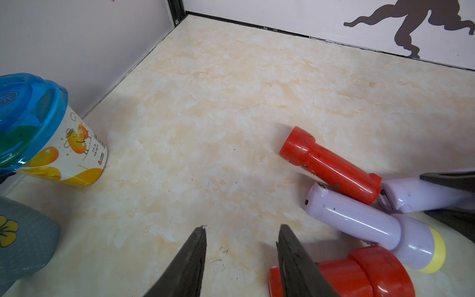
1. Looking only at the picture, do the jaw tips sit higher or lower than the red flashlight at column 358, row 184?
lower
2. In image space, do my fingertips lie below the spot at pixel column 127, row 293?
no
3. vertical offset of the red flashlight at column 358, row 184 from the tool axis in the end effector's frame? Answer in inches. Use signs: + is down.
1.6
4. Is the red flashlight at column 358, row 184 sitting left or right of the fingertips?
right
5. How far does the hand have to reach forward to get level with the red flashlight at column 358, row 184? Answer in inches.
3.6
